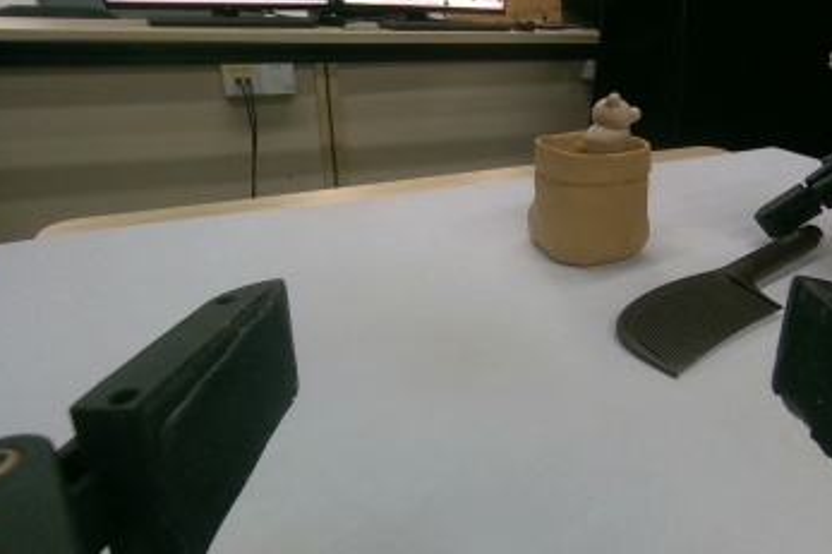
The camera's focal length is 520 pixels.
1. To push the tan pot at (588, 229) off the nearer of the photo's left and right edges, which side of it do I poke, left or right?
Left
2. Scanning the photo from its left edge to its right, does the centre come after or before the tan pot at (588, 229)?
Before
